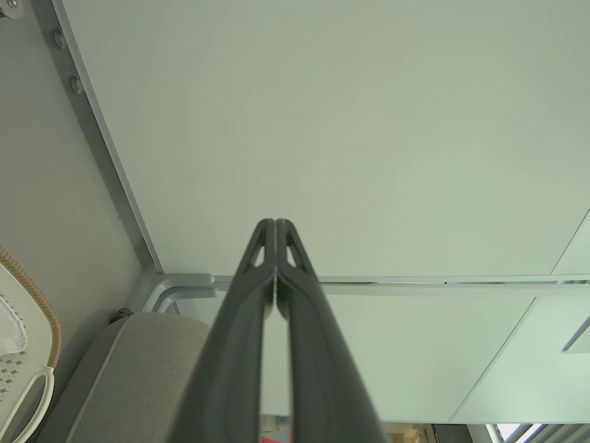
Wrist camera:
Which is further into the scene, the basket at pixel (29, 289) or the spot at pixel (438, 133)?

The spot at pixel (438, 133)

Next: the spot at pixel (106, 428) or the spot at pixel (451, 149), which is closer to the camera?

The spot at pixel (106, 428)

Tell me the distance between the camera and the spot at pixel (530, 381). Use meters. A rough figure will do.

Roughly 1.22 m

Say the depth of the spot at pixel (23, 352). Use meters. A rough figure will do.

Roughly 0.39 m

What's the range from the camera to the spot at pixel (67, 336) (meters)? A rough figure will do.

Roughly 0.60 m

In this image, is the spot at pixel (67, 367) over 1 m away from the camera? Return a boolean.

False

